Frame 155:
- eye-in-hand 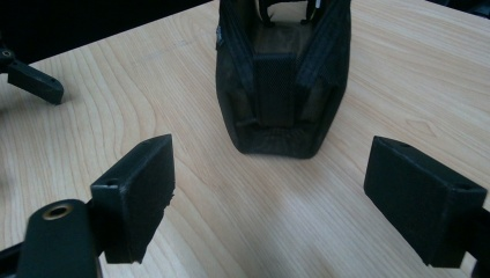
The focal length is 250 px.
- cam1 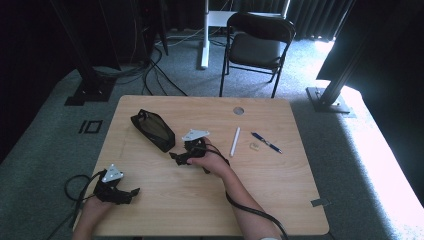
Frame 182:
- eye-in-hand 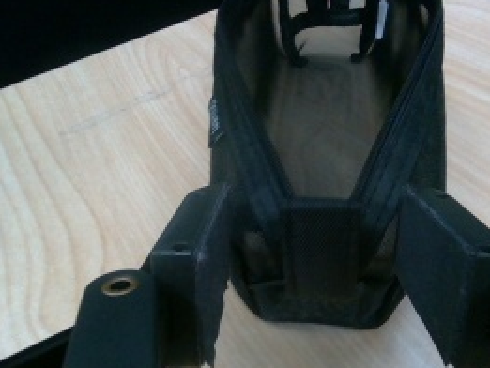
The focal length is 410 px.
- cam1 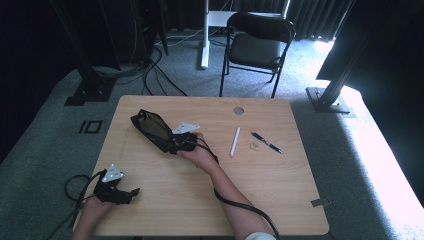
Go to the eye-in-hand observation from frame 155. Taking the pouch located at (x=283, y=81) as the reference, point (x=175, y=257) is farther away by 0.023 m.
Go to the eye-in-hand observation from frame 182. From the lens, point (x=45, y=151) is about 0.250 m away.
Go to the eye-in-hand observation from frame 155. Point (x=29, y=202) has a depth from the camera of 0.166 m.
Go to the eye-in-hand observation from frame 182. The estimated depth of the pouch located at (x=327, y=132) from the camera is 0.230 m.
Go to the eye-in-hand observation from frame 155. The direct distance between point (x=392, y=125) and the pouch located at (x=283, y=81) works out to 0.116 m.
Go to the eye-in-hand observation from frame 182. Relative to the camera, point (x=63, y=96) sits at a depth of 0.289 m.
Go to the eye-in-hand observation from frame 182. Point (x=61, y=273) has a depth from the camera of 0.188 m.
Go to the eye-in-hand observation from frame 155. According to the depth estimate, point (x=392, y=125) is 0.183 m from the camera.
